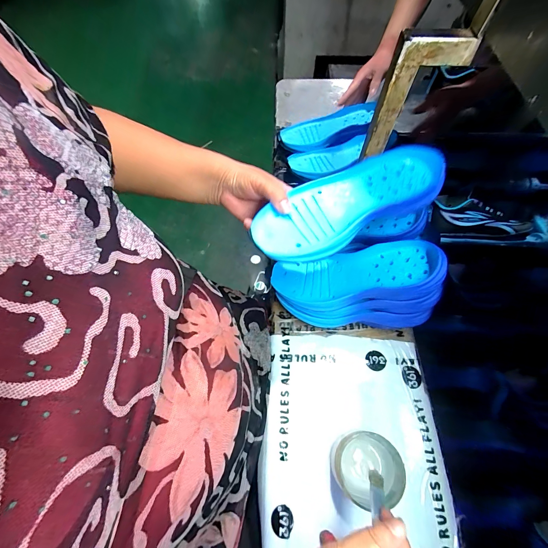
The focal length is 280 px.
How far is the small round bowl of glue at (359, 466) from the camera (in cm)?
36.4
